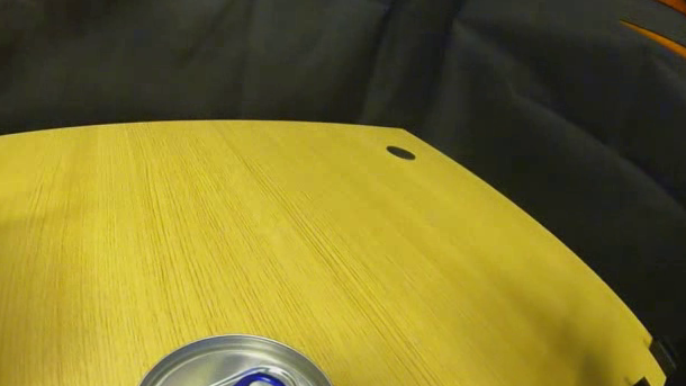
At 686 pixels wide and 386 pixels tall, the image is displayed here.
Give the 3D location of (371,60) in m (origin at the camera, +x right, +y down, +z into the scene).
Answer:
(0.072, -0.297, 0.666)

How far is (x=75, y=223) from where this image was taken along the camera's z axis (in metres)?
0.223

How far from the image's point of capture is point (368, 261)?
0.291m

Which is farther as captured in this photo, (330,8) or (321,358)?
(330,8)

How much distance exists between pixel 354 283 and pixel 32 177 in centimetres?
33.4

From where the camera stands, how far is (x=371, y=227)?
0.340m

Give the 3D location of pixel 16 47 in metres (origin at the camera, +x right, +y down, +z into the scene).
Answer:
(-0.449, -0.282, 0.321)

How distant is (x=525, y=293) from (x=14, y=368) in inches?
16.93

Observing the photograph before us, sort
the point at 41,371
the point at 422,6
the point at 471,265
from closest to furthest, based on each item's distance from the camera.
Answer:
1. the point at 41,371
2. the point at 471,265
3. the point at 422,6

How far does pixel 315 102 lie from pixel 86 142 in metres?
0.451

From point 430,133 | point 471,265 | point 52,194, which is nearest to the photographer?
point 52,194

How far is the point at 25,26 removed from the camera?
314 millimetres

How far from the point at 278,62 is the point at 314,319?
1.846 feet

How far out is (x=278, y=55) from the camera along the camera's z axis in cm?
62.1

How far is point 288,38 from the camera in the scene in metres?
0.605

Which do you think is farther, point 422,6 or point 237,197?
point 422,6

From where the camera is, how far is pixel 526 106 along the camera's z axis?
784 mm

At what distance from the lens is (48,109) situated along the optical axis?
417 mm

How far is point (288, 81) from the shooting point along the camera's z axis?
2.160 feet

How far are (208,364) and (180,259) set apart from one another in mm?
153

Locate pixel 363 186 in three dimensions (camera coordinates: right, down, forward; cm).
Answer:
(2.5, -0.9, 41.8)

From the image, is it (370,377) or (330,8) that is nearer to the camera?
(370,377)

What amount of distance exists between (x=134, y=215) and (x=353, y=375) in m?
0.219
